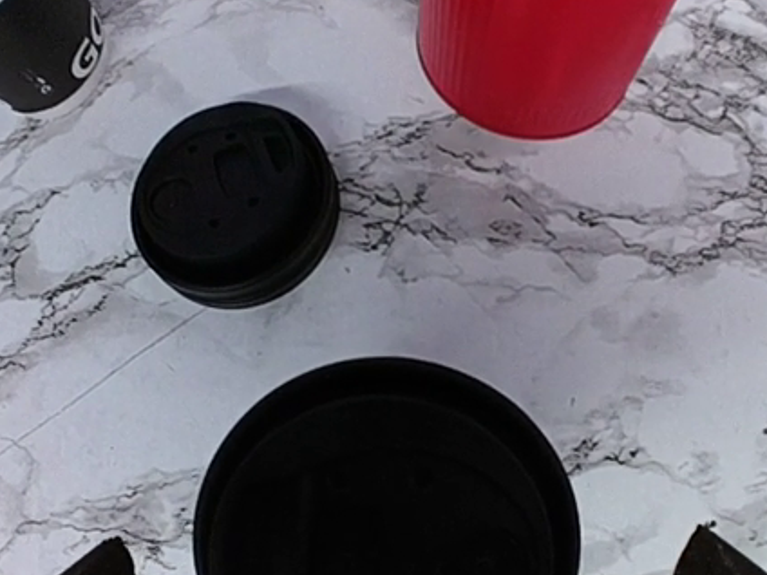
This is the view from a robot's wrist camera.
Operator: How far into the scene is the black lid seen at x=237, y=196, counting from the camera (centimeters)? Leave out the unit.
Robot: 23.7
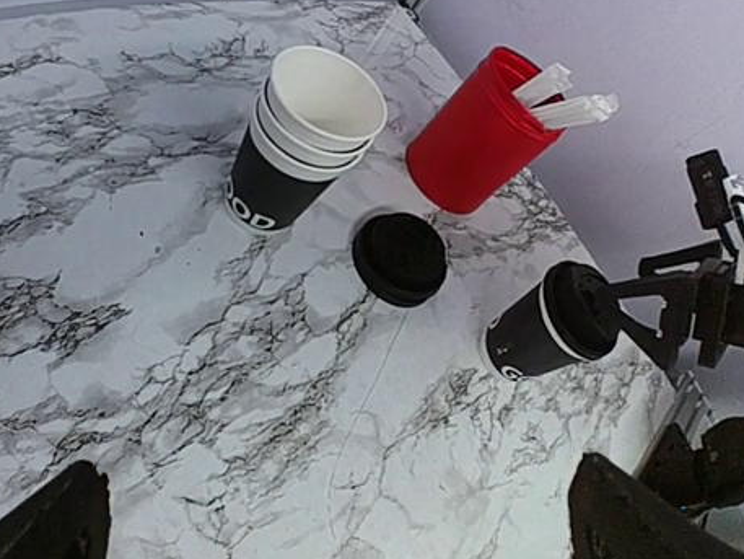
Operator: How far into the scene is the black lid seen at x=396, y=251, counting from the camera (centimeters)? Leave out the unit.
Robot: 47.6
